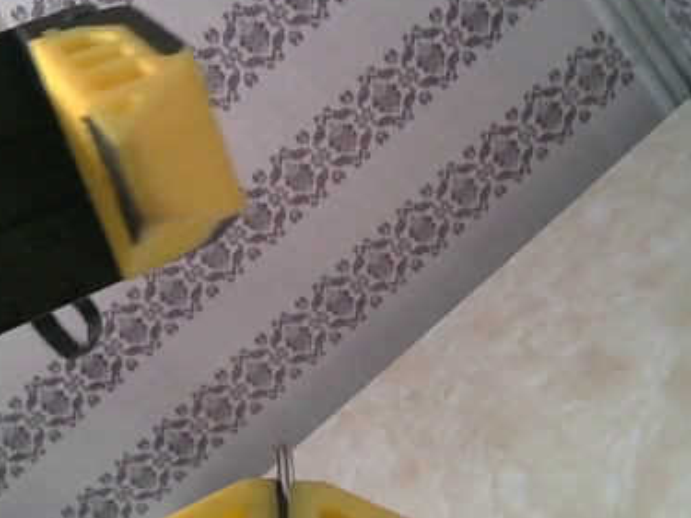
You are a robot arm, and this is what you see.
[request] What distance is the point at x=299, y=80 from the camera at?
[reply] The camera is separated from the point at x=299, y=80 by 72.1 centimetres.
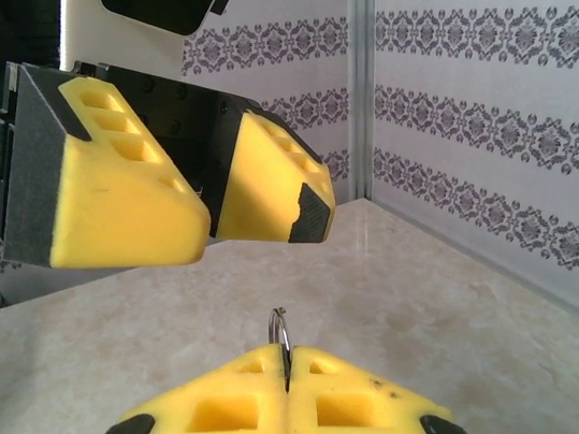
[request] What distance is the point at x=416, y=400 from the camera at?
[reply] The camera is separated from the point at x=416, y=400 by 6.9 centimetres.
